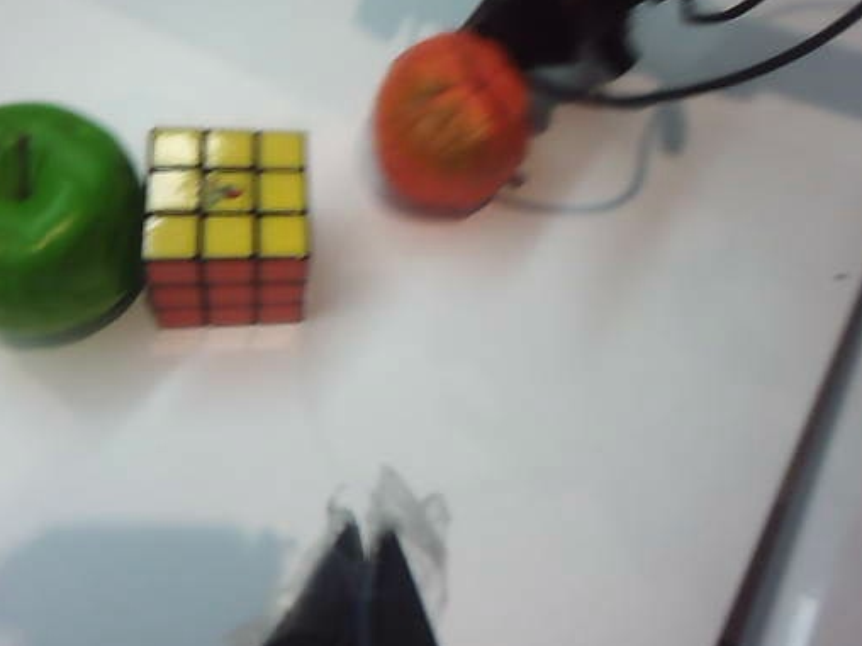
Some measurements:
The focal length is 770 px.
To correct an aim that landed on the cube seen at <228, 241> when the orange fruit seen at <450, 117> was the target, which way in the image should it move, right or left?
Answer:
right
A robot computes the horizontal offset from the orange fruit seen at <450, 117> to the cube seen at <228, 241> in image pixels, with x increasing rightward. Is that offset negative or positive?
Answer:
negative
